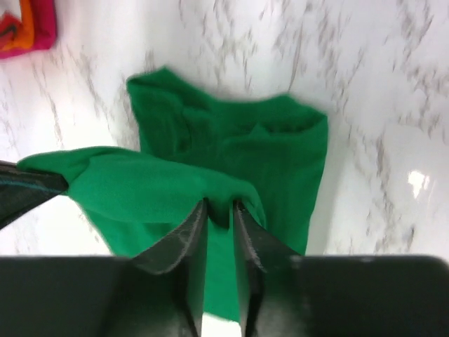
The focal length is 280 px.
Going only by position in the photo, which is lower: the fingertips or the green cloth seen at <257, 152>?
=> the fingertips
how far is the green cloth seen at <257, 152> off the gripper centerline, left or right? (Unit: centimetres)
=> right: 3.2 centimetres
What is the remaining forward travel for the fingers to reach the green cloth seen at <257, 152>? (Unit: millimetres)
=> around 80 millimetres
